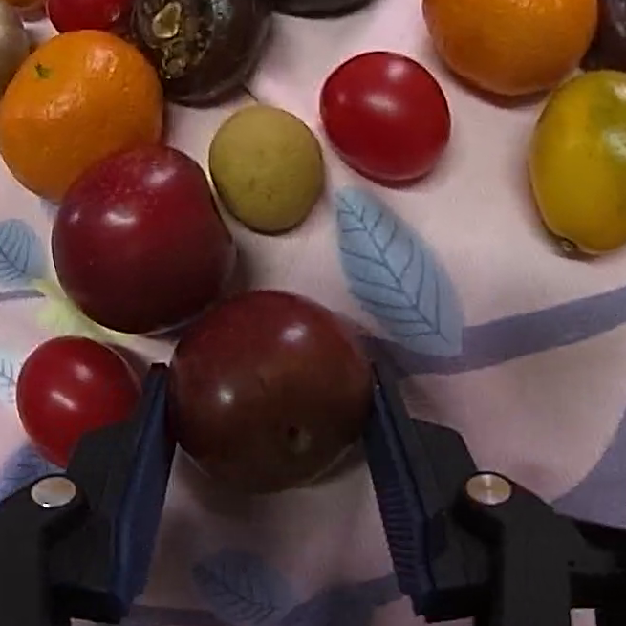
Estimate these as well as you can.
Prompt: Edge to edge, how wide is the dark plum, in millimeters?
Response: 39 mm

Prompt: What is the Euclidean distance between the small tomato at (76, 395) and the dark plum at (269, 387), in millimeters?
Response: 44 mm

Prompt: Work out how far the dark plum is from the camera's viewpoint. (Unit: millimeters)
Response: 101 mm

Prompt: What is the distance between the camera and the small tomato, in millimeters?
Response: 116 mm

